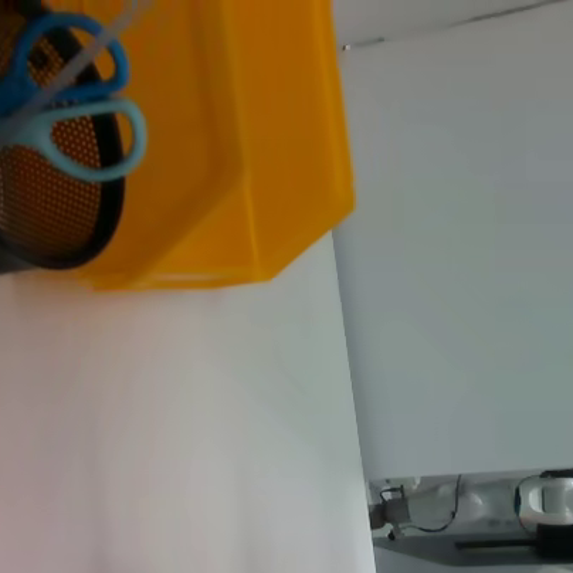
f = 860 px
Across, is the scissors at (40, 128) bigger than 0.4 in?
Yes.

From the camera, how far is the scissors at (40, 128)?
The scissors at (40, 128) sits 27.9 cm from the camera.

